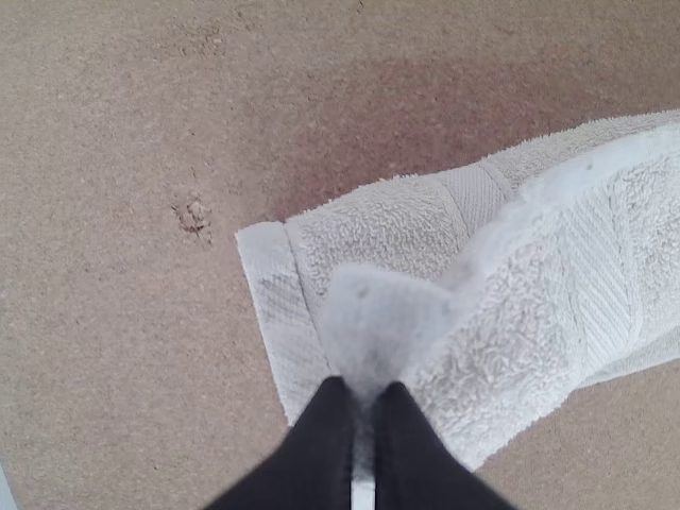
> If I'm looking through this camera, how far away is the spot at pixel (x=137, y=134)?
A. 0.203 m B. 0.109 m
A. 0.203 m
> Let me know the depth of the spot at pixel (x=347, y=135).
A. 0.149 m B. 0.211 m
B. 0.211 m
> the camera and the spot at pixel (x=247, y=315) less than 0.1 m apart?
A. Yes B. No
B. No
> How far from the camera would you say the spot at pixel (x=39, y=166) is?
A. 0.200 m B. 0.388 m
A. 0.200 m
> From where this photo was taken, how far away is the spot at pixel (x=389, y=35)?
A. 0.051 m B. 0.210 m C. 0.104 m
B. 0.210 m
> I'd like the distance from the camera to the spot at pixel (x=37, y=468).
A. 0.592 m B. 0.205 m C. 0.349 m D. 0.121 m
B. 0.205 m
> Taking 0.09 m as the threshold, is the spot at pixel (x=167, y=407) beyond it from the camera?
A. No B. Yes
B. Yes
